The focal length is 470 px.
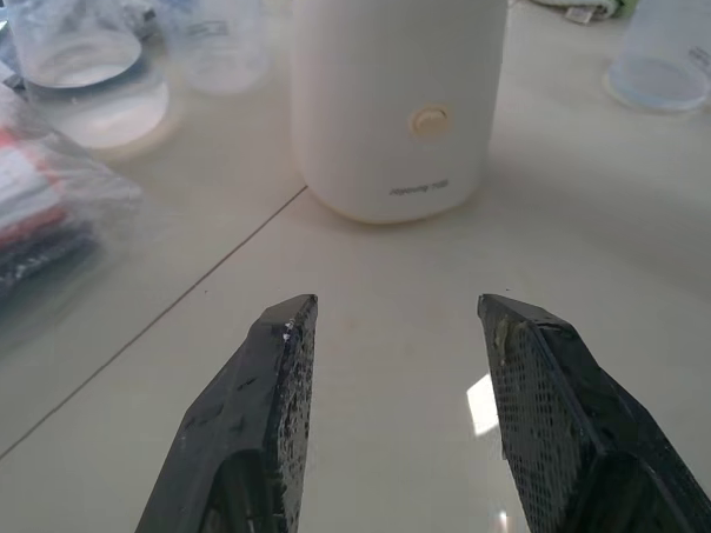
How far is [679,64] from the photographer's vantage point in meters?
0.402

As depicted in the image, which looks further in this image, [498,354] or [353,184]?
[353,184]

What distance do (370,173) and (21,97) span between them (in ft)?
0.925

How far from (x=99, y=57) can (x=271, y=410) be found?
0.369 meters

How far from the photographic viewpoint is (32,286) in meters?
0.274

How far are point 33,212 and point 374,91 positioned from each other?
0.198 meters

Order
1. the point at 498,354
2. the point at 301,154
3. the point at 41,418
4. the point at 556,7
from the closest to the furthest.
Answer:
1. the point at 498,354
2. the point at 41,418
3. the point at 301,154
4. the point at 556,7

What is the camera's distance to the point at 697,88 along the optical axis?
0.408 metres

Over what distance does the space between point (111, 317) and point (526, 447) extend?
0.265 metres

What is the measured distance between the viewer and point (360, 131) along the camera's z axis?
260 mm

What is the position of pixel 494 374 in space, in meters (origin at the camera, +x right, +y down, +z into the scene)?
(0.029, 0.022, 0.095)

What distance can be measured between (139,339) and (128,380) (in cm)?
2.6

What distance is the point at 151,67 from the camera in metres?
0.377

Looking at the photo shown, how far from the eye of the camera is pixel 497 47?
252 mm

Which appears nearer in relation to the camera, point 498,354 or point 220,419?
point 220,419

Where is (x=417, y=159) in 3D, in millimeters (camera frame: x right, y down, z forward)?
(36, -63, 271)

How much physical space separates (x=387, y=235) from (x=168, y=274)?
145 millimetres

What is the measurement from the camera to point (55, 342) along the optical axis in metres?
0.264

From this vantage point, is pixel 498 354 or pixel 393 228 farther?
pixel 393 228

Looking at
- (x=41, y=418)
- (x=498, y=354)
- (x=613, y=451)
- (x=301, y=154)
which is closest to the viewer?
(x=613, y=451)

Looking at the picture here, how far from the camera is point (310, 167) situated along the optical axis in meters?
0.303

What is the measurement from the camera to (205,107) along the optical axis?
0.406 meters

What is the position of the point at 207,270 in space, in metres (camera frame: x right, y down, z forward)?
(-0.096, 0.002, 0.298)
